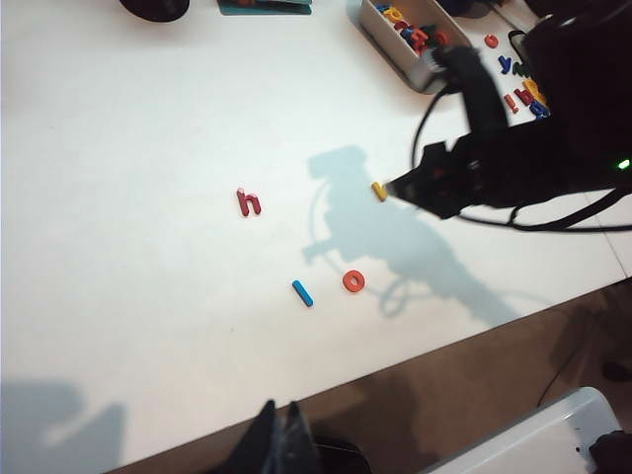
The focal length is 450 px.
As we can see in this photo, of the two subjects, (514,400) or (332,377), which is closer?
(332,377)

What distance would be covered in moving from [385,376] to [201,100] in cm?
94.4

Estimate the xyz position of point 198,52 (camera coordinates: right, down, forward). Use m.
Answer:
(-0.151, -0.223, 0.540)

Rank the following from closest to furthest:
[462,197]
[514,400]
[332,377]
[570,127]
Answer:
1. [570,127]
2. [462,197]
3. [332,377]
4. [514,400]

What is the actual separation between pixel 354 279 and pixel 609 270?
40.2cm

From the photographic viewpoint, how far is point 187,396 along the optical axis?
403 mm

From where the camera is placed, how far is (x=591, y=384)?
4.755 ft

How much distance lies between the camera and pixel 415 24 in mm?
679

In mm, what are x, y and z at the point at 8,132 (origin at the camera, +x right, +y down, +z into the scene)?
(-305, -102, 433)

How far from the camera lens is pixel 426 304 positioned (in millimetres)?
520

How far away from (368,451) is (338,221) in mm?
841

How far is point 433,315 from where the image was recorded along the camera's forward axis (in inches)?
20.41

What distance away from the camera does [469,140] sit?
33.5 centimetres

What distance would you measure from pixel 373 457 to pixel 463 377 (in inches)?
14.14

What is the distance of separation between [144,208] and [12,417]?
0.21m

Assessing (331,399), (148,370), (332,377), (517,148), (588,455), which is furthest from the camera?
(331,399)

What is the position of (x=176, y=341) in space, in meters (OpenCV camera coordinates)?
(-0.137, 0.095, 0.416)

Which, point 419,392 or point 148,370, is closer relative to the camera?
point 148,370

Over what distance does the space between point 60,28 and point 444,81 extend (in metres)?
0.42

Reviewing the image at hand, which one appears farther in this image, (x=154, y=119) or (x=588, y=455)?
(x=588, y=455)

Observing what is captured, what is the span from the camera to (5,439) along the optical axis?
0.35 metres

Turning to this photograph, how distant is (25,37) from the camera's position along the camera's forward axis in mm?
474

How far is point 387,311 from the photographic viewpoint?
0.50 meters
